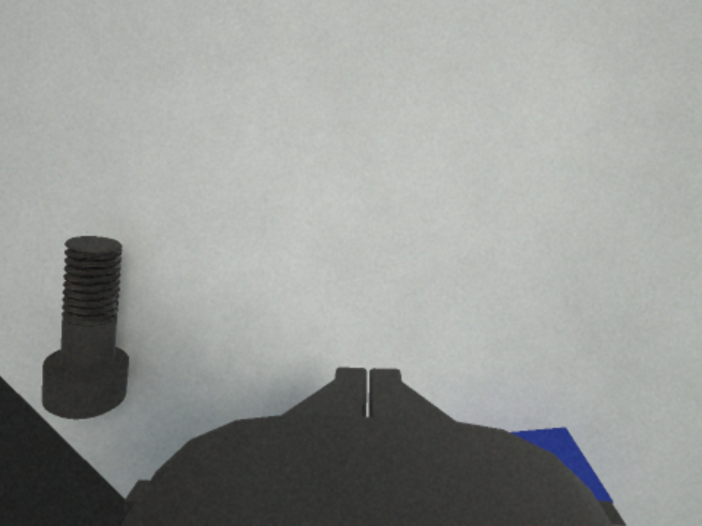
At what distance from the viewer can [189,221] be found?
0.177 metres

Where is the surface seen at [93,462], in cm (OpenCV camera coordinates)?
(-12.6, 9.7, 21.1)

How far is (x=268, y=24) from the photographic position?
0.156 metres

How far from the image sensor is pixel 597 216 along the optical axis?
0.163m

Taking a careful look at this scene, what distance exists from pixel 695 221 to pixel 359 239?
0.123 m

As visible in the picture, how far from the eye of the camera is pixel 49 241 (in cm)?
18.4

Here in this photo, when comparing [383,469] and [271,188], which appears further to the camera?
[271,188]

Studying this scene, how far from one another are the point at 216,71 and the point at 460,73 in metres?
0.090

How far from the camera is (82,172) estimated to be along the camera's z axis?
176 mm

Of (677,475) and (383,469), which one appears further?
(677,475)

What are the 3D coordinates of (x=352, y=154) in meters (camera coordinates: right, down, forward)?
(0.001, -0.041, 0.165)

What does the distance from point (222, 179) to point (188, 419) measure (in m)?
0.112

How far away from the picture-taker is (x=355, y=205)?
169mm

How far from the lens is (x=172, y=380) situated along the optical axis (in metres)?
0.196

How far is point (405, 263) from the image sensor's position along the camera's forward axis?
0.173 metres

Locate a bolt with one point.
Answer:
(88, 334)

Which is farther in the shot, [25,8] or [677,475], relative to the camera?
[677,475]

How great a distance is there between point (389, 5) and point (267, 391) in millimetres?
161
